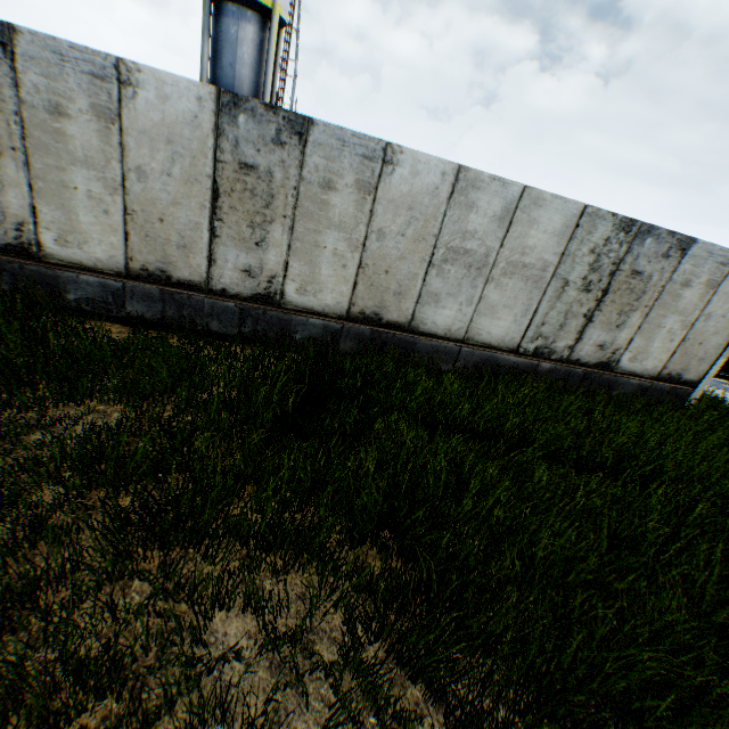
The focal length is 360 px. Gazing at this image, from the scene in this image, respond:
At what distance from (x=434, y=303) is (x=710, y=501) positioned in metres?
5.18

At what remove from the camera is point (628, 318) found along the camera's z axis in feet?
24.8

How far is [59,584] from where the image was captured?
2615 mm

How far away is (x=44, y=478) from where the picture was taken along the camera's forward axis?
11.3 ft

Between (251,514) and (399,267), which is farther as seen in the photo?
(399,267)

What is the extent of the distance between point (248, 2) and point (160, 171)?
1896 centimetres

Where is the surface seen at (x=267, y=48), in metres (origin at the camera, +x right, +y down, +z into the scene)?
(-5.07, -16.45, 18.97)

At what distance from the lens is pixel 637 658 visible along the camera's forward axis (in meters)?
2.98

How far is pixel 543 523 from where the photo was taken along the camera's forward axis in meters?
3.93

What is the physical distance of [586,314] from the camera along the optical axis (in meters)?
7.40

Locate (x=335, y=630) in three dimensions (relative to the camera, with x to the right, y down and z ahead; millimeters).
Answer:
(-232, 2124, 2910)

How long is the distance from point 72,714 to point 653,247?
959cm

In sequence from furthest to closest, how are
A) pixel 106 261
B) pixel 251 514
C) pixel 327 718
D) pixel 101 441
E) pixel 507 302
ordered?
1. pixel 507 302
2. pixel 106 261
3. pixel 101 441
4. pixel 251 514
5. pixel 327 718

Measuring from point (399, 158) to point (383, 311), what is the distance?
8.19 ft

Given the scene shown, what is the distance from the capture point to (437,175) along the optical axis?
231 inches

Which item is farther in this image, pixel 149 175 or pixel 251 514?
pixel 149 175

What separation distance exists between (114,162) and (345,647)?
21.6ft

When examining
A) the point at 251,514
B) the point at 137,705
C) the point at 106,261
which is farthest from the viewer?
the point at 106,261

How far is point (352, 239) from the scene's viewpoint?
615 cm

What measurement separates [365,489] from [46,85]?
6.56 meters

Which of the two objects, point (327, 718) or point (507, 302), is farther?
point (507, 302)

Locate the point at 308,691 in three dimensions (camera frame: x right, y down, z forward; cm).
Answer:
(-35, 206, 229)

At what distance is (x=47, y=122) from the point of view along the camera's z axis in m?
4.95
